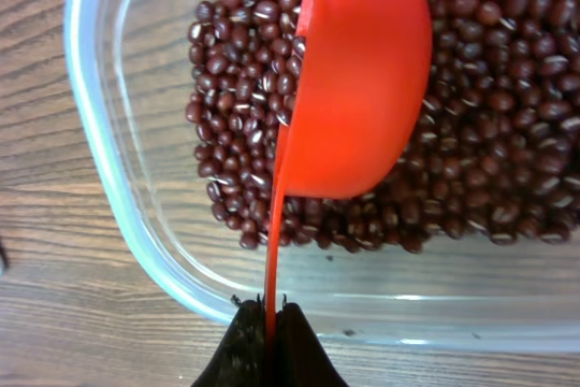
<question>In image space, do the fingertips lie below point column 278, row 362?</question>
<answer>No.</answer>
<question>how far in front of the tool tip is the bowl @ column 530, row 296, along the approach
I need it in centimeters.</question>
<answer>Approximately 5.0 cm.</answer>
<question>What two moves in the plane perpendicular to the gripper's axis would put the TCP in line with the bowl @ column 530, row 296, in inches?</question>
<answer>It's 4.4 in to the right and 1.4 in down.</answer>
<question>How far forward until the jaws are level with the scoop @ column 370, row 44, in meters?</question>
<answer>That'd be 0.024 m.</answer>
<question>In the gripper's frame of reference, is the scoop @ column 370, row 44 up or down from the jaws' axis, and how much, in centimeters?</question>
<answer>It's 6.8 cm up.</answer>
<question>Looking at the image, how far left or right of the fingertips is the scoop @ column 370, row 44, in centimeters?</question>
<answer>It comes to 2.3 cm to the right.</answer>
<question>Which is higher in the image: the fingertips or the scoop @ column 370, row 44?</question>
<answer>In the image, the scoop @ column 370, row 44 appears higher than the fingertips.</answer>
